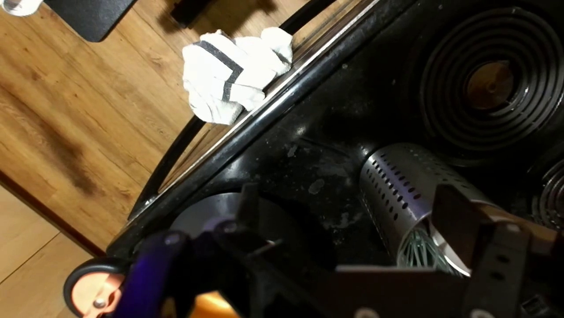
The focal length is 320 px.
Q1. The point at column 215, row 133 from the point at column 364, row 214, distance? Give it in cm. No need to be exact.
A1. 27 cm

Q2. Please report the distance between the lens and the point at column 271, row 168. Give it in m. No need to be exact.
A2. 0.48 m

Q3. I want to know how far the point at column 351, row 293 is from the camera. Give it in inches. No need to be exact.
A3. 3 in

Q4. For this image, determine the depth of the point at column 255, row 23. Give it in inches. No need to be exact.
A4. 52 in

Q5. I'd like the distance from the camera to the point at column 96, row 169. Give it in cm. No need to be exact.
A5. 151 cm

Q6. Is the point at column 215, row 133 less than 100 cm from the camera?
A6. yes

